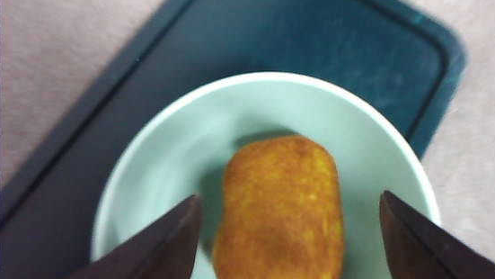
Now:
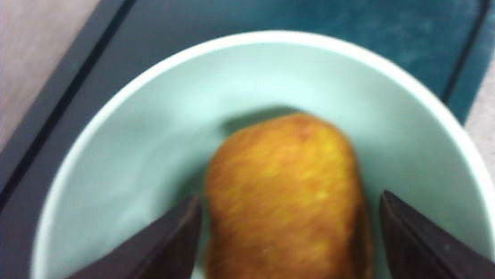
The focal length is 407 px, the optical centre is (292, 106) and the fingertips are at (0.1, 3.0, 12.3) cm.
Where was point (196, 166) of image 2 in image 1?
[213, 166]
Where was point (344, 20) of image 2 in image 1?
[334, 68]
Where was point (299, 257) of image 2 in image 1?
[292, 241]
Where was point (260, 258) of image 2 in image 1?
[262, 239]
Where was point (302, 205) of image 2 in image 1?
[297, 203]
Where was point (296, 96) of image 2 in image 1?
[294, 123]
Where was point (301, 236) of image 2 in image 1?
[295, 225]
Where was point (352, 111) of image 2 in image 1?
[338, 137]
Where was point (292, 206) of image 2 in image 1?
[289, 203]
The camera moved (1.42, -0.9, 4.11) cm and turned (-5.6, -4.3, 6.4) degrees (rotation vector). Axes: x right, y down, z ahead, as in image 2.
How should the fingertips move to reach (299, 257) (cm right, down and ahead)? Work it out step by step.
Match in image 1: (292, 241)
Lens distortion: small
Corrected for the turn = (292, 241) rotated by (5.6, 4.3, -6.4) degrees = (335, 196)
Parallax in y = 196 - 257 = -61 px
Pixels from centre = 196 - 106 = 90 px
Depth = (focal length * move down - pixels from centre * move ahead) / parallax = (407 * (-0.9) - 90 * 4.11) / (-61) = (-366.3 - 369.9) / (-61) = -736.2 / (-61) = 12.1 cm
Right of the camera = (x - centre x) * depth / focal length = (299 - 292) * 12.1 / 407 = 0.2 cm
Down from the camera = (y - centre y) * depth / focal length = (257 - 106) * 12.1 / 407 = 4.5 cm
From the fingertips = (right, down, depth) - fingertips = (0.2, 4.5, 12.1) - (0.1, 3.0, 12.3) = (0.1, 1.5, -0.2) cm
Is that point where the fingertips would close? maybe
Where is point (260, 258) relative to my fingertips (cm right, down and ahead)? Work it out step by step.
Match in image 1: (262, 239)
Lens distortion: small
Corrected for the turn = (262, 239) rotated by (5.6, 4.3, -6.4) degrees = (305, 197)
Parallax in y = 197 - 258 = -61 px
Pixels from centre = 197 - 106 = 91 px
Depth = (focal length * move down - pixels from centre * move ahead) / parallax = (407 * (-0.9) - 91 * 4.11) / (-61) = (-366.3 - 374.01) / (-61) = -740.31 / (-61) = 12.1 cm
Right of the camera = (x - centre x) * depth / focal length = (260 - 292) * 12.1 / 407 = -1.0 cm
Down from the camera = (y - centre y) * depth / focal length = (258 - 106) * 12.1 / 407 = 4.5 cm
From the fingertips = (right, down, depth) - fingertips = (-1.0, 4.5, 12.1) - (0.1, 3.0, 12.3) = (-1.1, 1.5, -0.2) cm
Is that point where the fingertips would close? maybe
